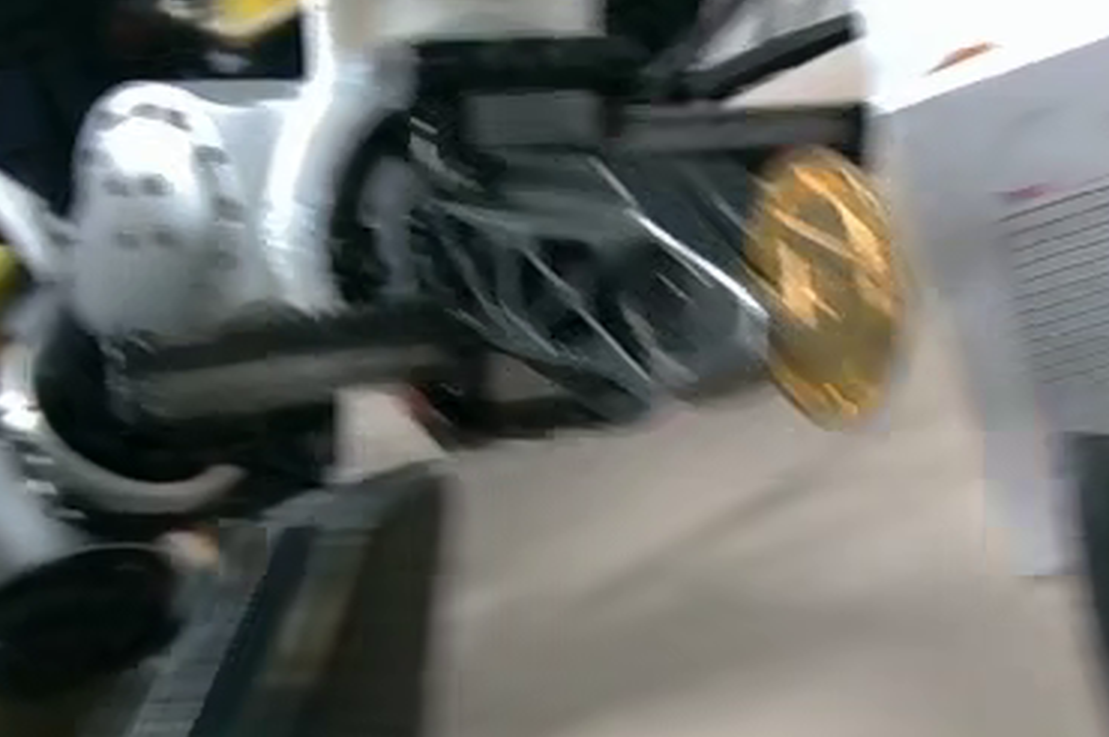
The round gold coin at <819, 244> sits 10.0 centimeters from the camera.
